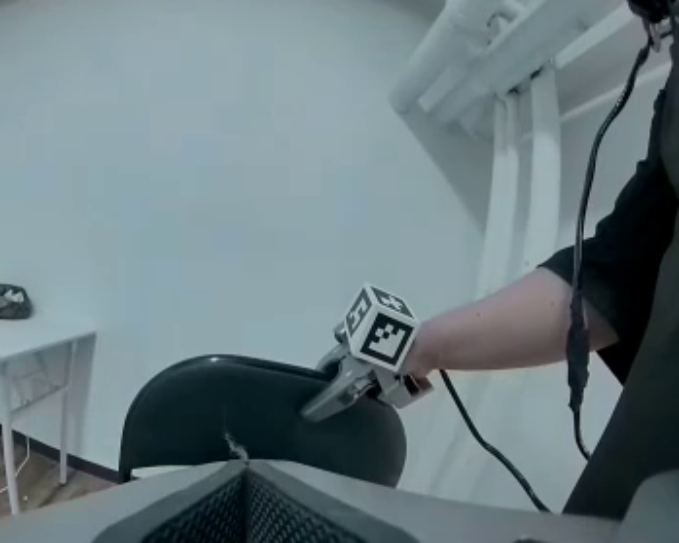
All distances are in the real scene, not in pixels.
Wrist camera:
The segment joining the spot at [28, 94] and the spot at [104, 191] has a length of 81.2 cm.
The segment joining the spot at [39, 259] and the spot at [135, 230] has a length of 50.6 cm.
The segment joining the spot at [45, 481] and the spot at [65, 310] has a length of 84.3 cm.
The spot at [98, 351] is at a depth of 94.0 cm.
